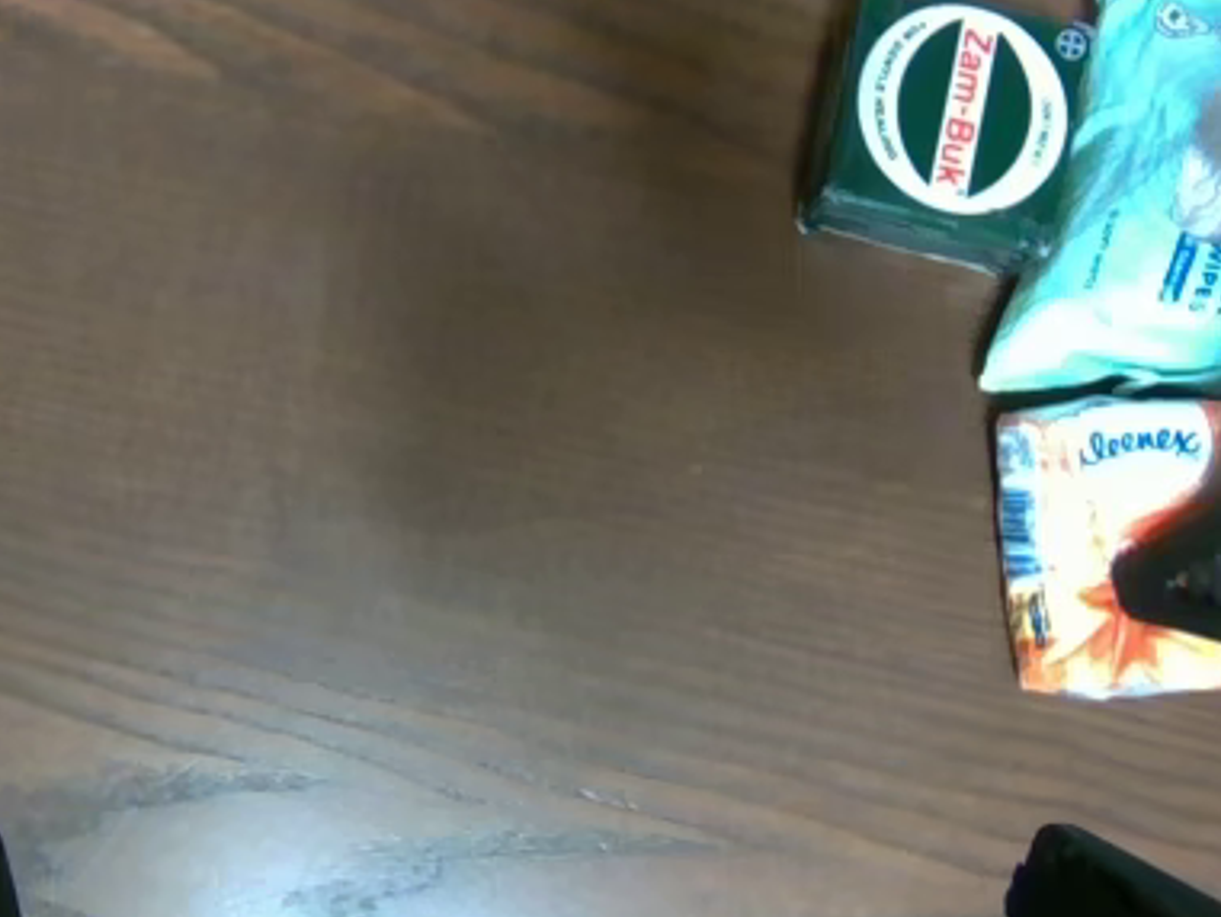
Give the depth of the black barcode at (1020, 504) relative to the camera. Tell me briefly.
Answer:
Maybe 273 millimeters.
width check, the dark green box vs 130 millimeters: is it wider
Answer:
no
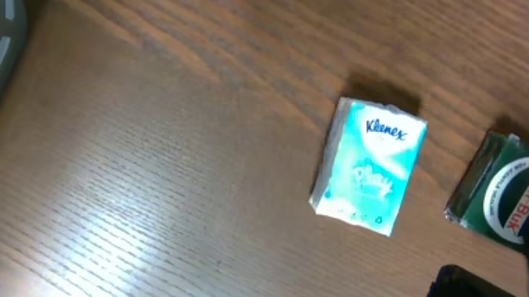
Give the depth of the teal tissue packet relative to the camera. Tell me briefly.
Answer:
Maybe 273 millimeters.
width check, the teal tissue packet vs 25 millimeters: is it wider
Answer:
yes
